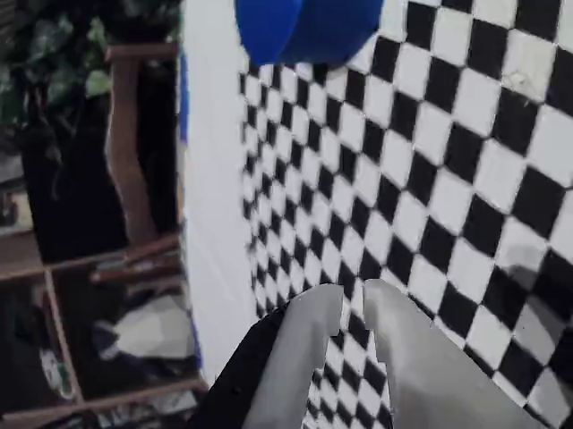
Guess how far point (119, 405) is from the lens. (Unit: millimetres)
1134
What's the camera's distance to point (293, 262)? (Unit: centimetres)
33.8
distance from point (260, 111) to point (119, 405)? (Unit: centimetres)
111.2
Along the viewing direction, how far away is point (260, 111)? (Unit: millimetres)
351
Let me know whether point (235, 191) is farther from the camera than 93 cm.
no
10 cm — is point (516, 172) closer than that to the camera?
no
